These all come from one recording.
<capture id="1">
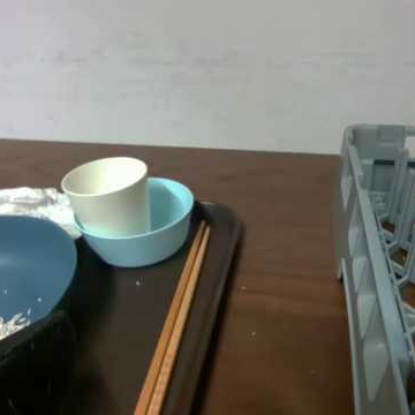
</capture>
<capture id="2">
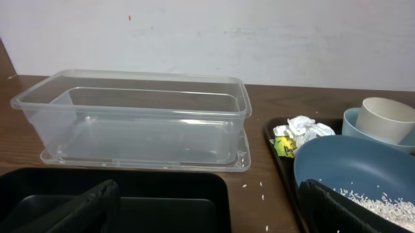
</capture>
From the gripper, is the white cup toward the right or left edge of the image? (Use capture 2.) Right.
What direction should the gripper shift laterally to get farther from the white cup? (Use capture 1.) Right.
